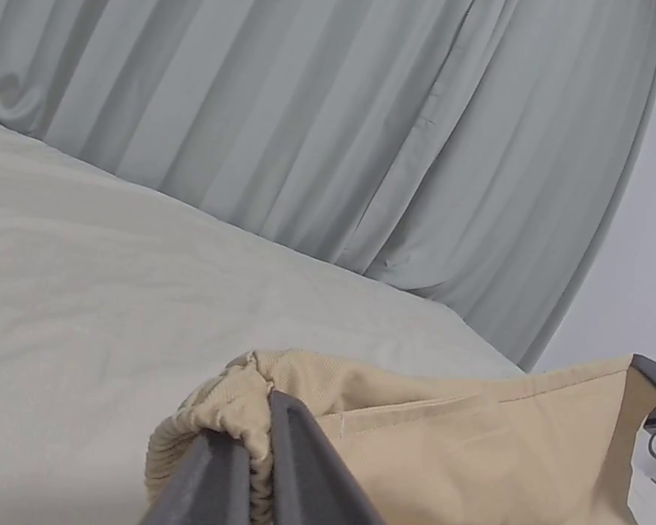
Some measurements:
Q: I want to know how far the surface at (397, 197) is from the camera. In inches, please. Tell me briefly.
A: Seen from the camera, the surface at (397, 197) lies at a depth of 50.1 inches.
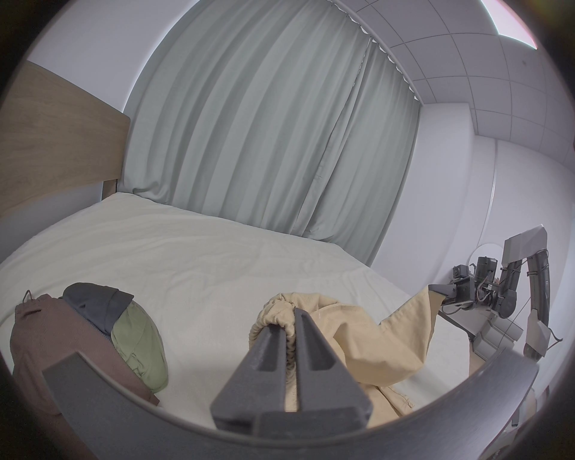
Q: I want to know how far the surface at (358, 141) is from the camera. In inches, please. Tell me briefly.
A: Seen from the camera, the surface at (358, 141) lies at a depth of 51.0 inches.
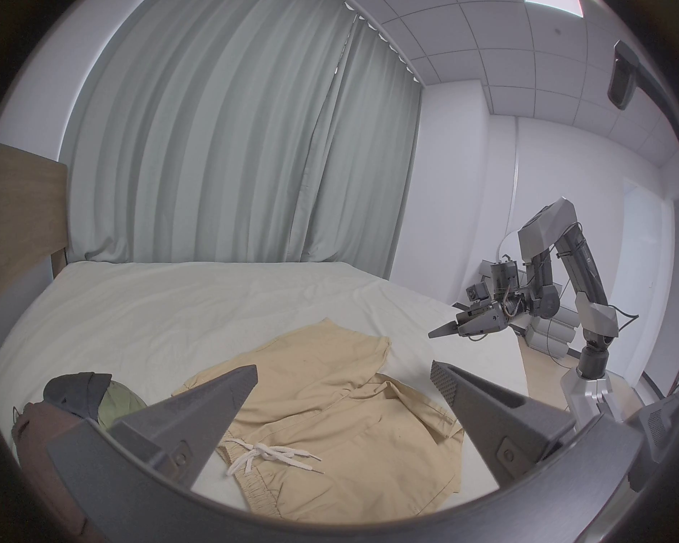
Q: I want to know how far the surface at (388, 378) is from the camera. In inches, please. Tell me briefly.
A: Seen from the camera, the surface at (388, 378) lies at a depth of 14.2 inches.
